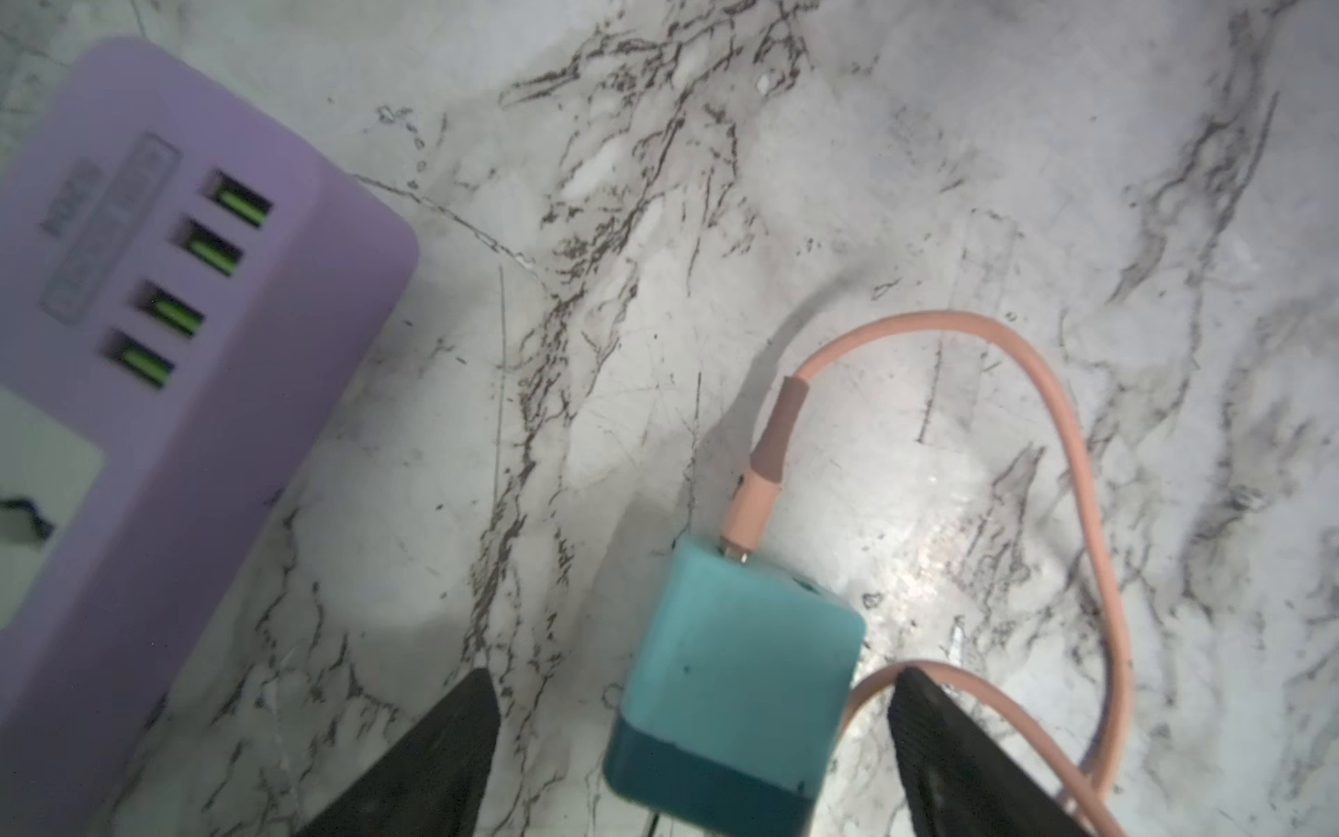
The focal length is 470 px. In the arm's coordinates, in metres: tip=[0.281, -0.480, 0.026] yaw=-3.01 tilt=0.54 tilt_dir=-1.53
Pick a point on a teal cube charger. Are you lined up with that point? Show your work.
Teal cube charger: at (732, 688)
Where the gripper would land: (685, 691)
Error right in the picture ≈ 0.009 m
Error up in the picture ≈ 0.005 m
Picture right, in the arm's axes = (cos(yaw), sin(yaw)) = (cos(-3.01), sin(-3.01)) = (-0.991, -0.131)
Picture up, in the arm's axes = (-sin(yaw), cos(yaw)) = (0.131, -0.991)
Move = error right × picture right + error up × picture up = 0.009 × (-0.991, -0.131) + 0.005 × (0.131, -0.991) = (-0.008, -0.006) m
New position = tip + move = (0.281, -0.480) + (-0.008, -0.006) = (0.273, -0.486) m
Length of the move = √((-0.008)² + (-0.006)²) = 0.010 m
Lined up (within 0.02 m)? 0.010 < 0.02, so yes
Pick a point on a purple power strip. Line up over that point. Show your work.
Purple power strip: at (180, 363)
Where the gripper would land: (685, 691)
Error right in the picture ≈ -0.085 m
Error up in the picture ≈ 0.059 m
Picture right, in the arm's axes = (cos(yaw), sin(yaw)) = (cos(-3.01), sin(-3.01)) = (-0.991, -0.131)
Picture up, in the arm's axes = (-sin(yaw), cos(yaw)) = (0.131, -0.991)
Move = error right × picture right + error up × picture up = -0.085 × (-0.991, -0.131) + 0.059 × (0.131, -0.991) = (0.092, -0.047) m
New position = tip + move = (0.281, -0.480) + (0.092, -0.047) = (0.373, -0.527) m
Length of the move = √(0.092² + (-0.047)²) = 0.103 m
Lined up before the move (within 0.02 m)? 0.103 ≥ 0.02, so no
